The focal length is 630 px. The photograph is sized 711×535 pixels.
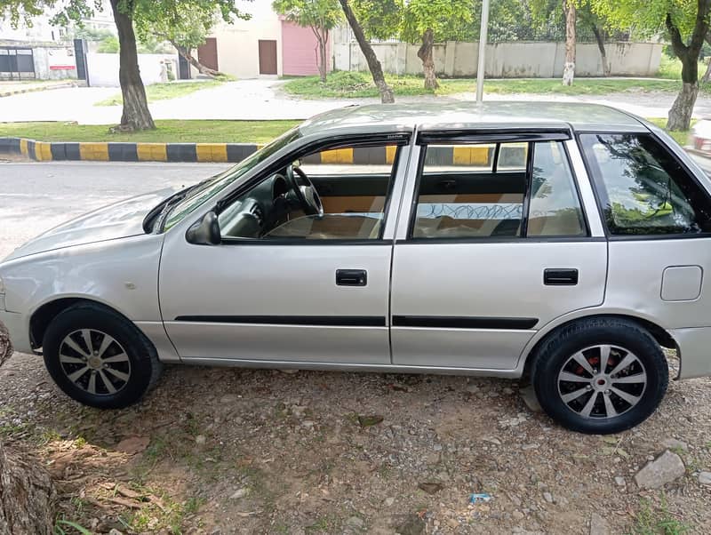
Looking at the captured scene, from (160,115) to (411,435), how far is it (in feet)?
57.8

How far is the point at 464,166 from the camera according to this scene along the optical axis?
346 centimetres

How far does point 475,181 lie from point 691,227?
114 centimetres

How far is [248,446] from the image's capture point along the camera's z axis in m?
2.96

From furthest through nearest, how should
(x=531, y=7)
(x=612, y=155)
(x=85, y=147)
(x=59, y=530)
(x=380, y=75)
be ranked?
(x=531, y=7), (x=380, y=75), (x=85, y=147), (x=612, y=155), (x=59, y=530)

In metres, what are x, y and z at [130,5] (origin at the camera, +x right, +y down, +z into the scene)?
(-4.48, -5.20, 12.43)

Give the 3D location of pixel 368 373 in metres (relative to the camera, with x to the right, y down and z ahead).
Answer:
(0.07, 0.61, 3.61)

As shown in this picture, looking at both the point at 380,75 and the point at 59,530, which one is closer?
the point at 59,530

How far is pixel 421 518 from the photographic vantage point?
8.18 ft

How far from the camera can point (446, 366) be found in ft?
9.88

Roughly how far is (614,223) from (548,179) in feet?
1.15

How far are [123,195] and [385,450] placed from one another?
21.1 feet

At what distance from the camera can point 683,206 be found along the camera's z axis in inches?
111

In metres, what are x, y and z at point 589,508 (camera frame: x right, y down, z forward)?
(0.95, 0.98, 2.53)

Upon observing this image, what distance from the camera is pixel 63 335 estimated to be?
3.13 metres

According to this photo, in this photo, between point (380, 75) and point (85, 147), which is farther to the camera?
point (380, 75)

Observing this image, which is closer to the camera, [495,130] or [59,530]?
[59,530]

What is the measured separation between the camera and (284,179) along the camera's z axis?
3.58m

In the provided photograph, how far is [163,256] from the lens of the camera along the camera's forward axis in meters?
2.98

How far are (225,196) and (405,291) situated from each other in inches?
38.6

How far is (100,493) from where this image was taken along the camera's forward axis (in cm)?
259

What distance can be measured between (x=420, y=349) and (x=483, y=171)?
3.90 feet

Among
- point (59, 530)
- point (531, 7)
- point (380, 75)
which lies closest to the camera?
point (59, 530)
